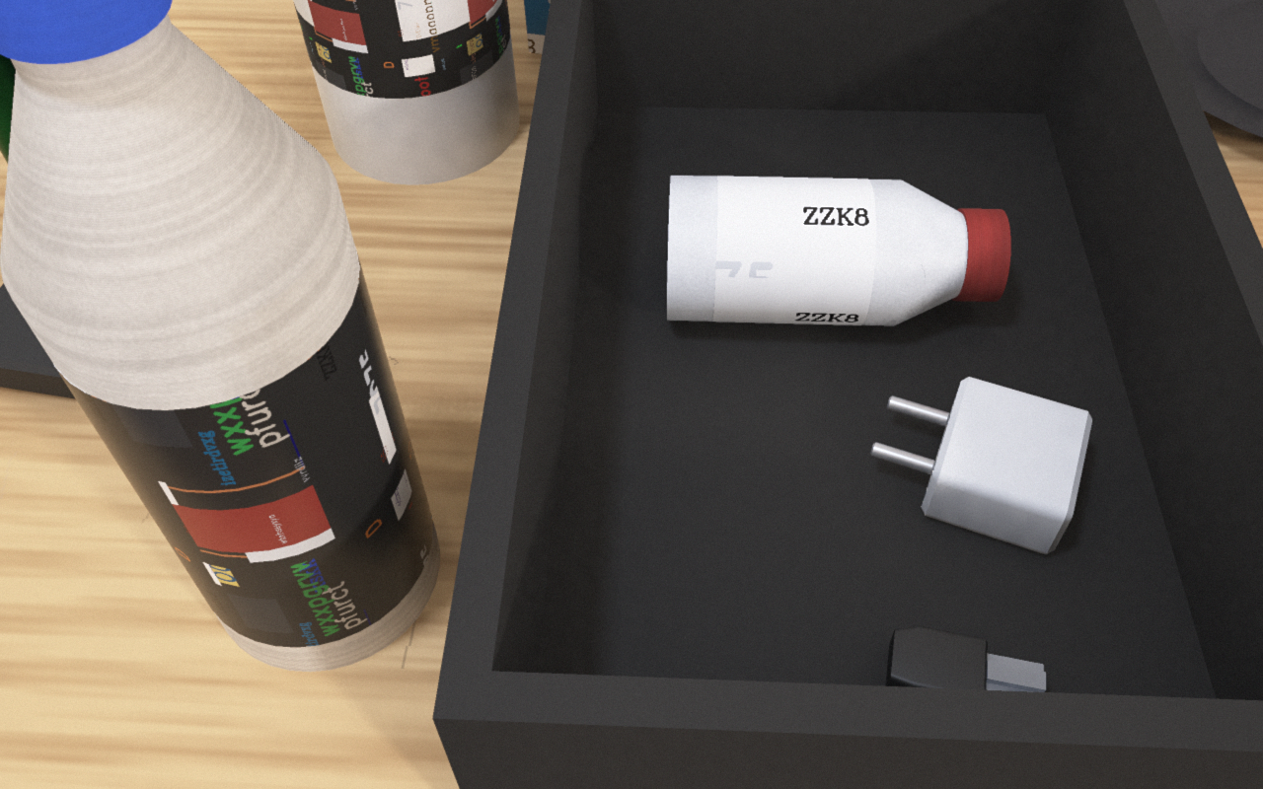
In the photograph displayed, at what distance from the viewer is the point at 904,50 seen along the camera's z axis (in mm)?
429

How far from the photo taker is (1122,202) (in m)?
0.37

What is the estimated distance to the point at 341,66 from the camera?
15.56 inches

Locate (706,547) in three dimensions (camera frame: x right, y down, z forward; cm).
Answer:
(2.2, 4.5, 32.6)

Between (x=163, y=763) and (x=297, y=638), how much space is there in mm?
48

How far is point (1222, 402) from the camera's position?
11.65 inches

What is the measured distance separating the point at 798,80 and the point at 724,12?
0.140 ft

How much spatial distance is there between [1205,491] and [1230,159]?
19.1cm

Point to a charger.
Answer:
[1001,463]

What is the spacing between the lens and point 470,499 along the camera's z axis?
0.824ft

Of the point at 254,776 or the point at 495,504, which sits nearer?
the point at 495,504

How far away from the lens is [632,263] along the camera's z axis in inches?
15.71

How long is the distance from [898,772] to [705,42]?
11.55 inches

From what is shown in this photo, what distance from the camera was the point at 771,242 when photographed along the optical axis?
34.5cm

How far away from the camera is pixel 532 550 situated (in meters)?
0.28

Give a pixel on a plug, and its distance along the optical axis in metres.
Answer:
[956,663], 0.289 metres

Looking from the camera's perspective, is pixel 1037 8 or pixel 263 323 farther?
pixel 1037 8

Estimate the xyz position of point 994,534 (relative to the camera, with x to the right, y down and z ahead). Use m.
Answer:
(0.104, 0.040, 0.322)
